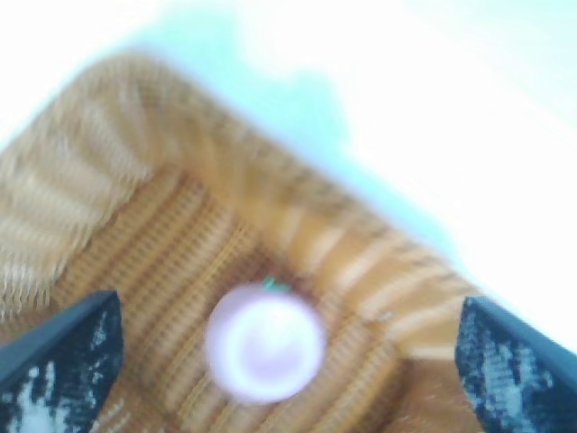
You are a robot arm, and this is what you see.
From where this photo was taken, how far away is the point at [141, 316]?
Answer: The camera is 11.4 in from the point at [141, 316].
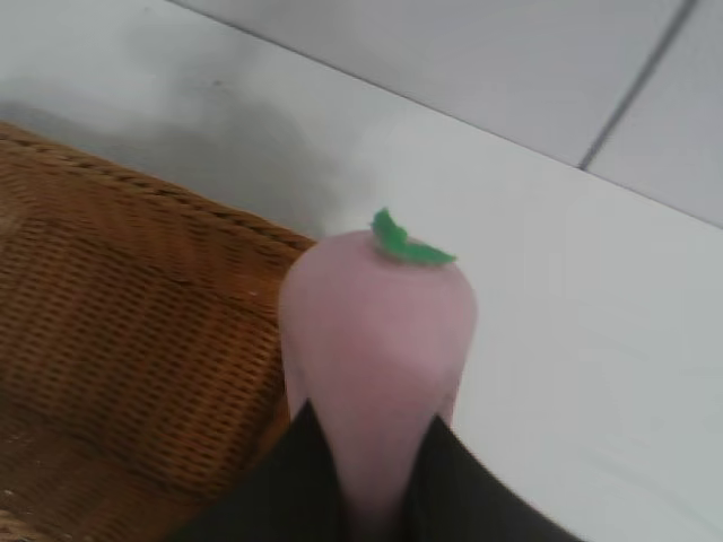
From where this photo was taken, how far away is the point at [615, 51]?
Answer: The camera is 12.6 in from the point at [615, 51].
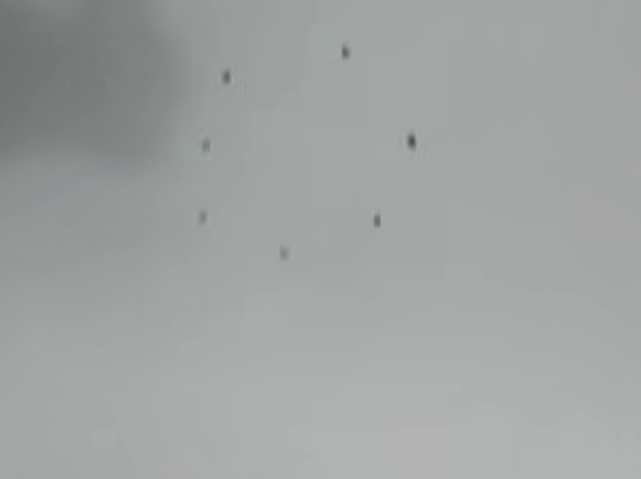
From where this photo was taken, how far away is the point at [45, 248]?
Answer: The camera is 16.3 in from the point at [45, 248].
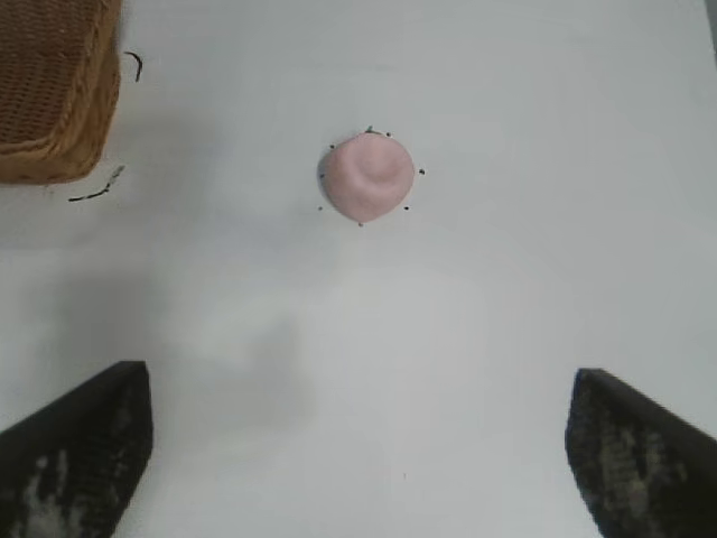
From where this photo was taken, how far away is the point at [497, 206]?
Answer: The camera is 17.3 in from the point at [497, 206].
